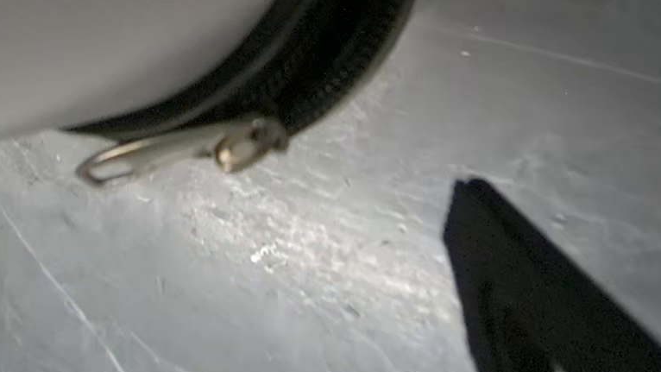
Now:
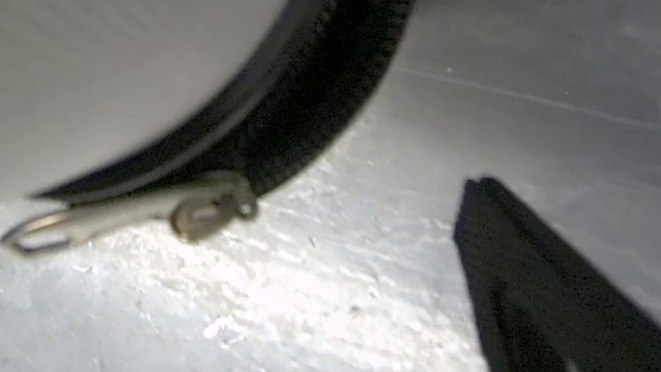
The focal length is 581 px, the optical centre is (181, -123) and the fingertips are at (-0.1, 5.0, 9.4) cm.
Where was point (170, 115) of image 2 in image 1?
[200, 61]
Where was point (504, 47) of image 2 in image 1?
[531, 8]
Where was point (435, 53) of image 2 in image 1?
[463, 13]
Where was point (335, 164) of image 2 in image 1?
[368, 112]
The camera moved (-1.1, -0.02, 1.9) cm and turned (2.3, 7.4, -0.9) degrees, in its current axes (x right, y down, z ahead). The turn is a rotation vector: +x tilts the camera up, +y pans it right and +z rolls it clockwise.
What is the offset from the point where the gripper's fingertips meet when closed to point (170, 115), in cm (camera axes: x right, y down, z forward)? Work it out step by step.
Match in image 1: (200, 61)
Lens distortion: small
Without the rotation = (200, 61) rotated by (-2.3, -7.4, 0.9) degrees = (121, 88)
Shift in x = 121 − 170 = -49 px
Pixels from centre = 121 − 181 = -60 px
Depth = (focal length × move right − pixels from centre × move ahead) / shift = (581 × (-1.1) − (-60) × 1.9) / (-49) = (-639.1 − (-114)) / (-49) = -525.1 / (-49) = 10.7 cm
Right of the camera ≈ -0.2 cm
Down from the camera ≈ 4.1 cm
Offset = (right, down, depth) − fingertips = (-0.2, 4.1, 10.7) − (-0.1, 5.0, 9.4) = (-0.1, -0.9, 1.3) cm
Between the fingers? no
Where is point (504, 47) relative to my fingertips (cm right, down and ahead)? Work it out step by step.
Match in image 1: (531, 8)
Lens distortion: small
Without the rotation = (531, 8) rotated by (-2.3, -7.4, 0.9) degrees = (436, 28)
Shift in x = 436 − 504 = -68 px
Pixels from centre = 436 − 181 = 255 px
Depth = (focal length × move right − pixels from centre × move ahead) / shift = (581 × (-1.1) − 255 × 1.9) / (-68) = (-639.1 − 484.5) / (-68) = -1123.6 / (-68) = 16.5 cm
Right of the camera ≈ 9.2 cm
Down from the camera ≈ 4.6 cm
Offset = (right, down, depth) − fingertips = (9.2, 4.6, 16.5) − (-0.1, 5.0, 9.4) = (9.3, -0.4, 7.1) cm
Between the fingers? no
